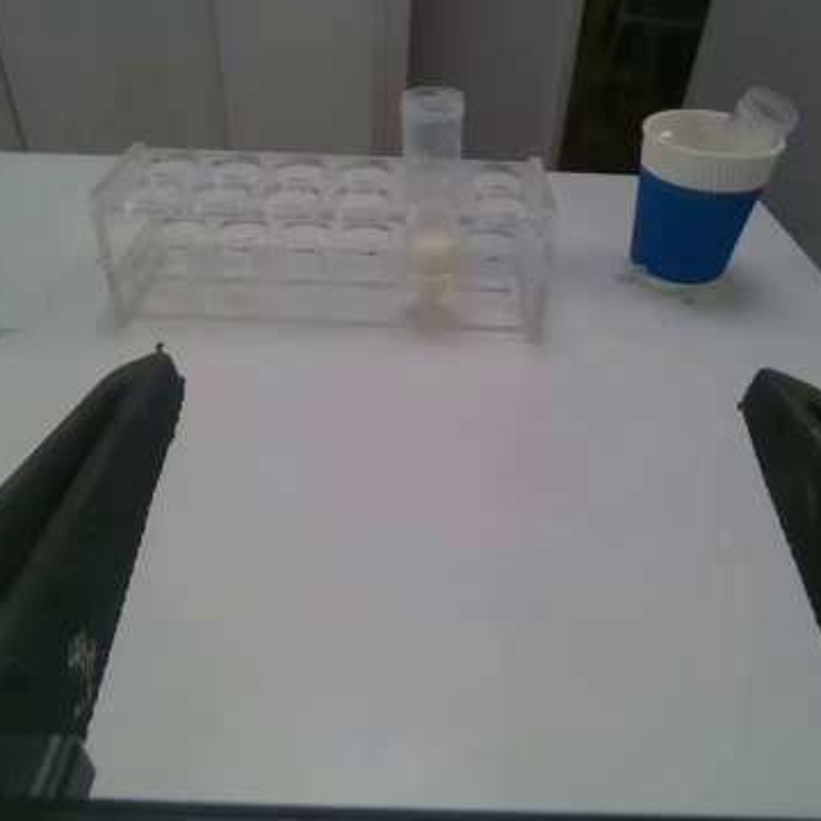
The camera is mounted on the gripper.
The longest visible dimension of the blue-sleeved cup is 10.2 cm.
The real width of the blue-sleeved cup is roughly 6.4 cm.
